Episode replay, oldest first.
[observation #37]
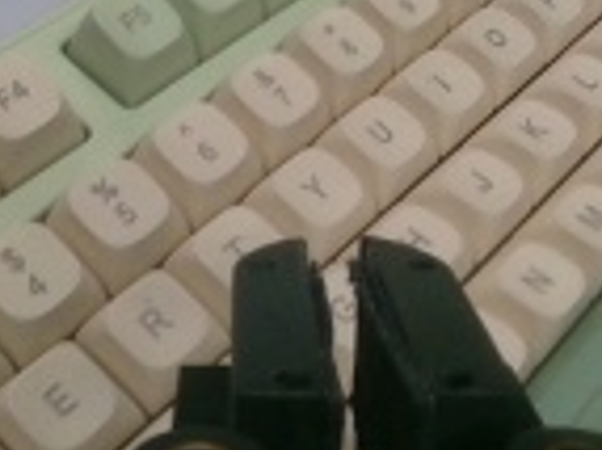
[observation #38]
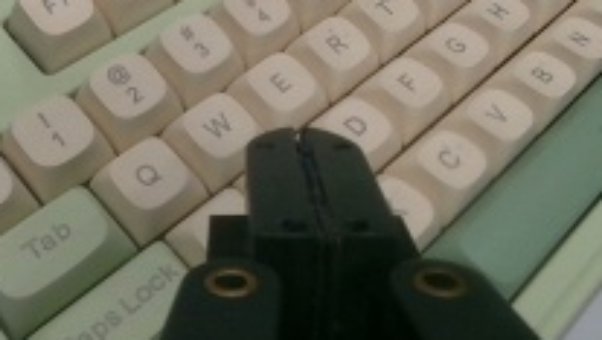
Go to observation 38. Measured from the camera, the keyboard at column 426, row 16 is 0.17 meters away.
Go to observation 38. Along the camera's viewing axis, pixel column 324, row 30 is 0.15 meters out.
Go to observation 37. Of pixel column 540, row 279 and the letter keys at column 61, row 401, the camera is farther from pixel column 540, row 279.
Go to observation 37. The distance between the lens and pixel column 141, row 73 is 0.17 meters.
